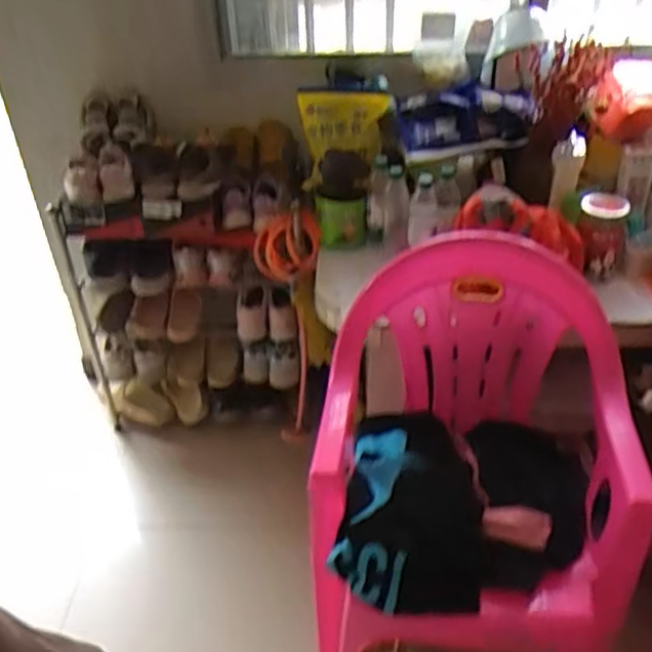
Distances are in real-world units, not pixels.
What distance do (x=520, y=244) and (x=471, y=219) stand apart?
0.465 feet

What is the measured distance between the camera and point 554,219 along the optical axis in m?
1.278

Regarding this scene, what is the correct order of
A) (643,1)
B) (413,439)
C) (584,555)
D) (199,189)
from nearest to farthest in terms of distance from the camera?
1. (584,555)
2. (413,439)
3. (199,189)
4. (643,1)

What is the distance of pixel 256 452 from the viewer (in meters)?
1.807

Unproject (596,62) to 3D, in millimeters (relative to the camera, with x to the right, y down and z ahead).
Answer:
(524, -512, 1288)

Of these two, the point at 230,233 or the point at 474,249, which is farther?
the point at 230,233

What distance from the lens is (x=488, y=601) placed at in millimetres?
1064

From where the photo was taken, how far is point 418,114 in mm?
1501

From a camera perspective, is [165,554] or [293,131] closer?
[293,131]

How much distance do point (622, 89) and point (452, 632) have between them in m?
1.141

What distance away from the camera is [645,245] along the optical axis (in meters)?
1.398

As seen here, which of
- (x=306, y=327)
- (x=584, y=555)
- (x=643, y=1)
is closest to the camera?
(x=584, y=555)

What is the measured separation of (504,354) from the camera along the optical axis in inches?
51.18

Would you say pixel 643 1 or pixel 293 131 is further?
pixel 643 1

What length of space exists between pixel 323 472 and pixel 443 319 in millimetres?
405

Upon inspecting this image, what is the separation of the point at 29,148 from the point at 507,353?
116.0cm

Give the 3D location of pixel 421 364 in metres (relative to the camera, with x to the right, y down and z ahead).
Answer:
(0.196, 0.079, 1.356)

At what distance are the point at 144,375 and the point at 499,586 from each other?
1076 millimetres

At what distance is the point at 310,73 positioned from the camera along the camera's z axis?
1.446 m

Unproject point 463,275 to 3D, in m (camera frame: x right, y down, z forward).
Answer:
(0.258, -0.095, 1.241)

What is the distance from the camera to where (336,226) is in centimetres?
149.1

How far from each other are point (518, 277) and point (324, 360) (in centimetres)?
61.4

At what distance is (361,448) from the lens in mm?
1273
